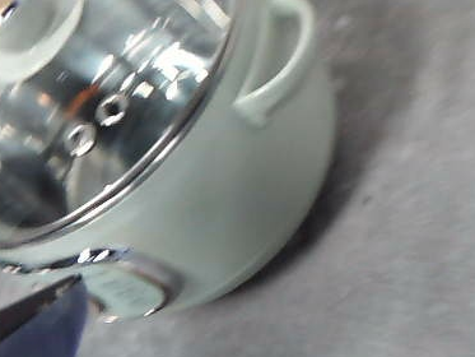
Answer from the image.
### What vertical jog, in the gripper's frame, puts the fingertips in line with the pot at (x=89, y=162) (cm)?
down: 7.8 cm

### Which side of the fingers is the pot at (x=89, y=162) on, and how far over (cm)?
left: 16.0 cm

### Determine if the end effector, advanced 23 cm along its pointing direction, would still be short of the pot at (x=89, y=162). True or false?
true

